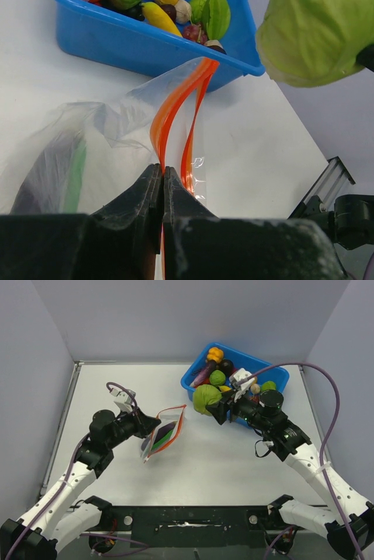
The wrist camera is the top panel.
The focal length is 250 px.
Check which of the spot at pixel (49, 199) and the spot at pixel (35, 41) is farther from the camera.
The spot at pixel (35, 41)
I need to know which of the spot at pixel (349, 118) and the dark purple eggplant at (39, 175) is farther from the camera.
The spot at pixel (349, 118)
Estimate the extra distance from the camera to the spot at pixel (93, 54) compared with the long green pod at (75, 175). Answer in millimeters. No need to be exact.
Roughly 87 millimeters
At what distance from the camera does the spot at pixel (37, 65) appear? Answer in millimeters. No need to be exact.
Roughly 371 millimeters
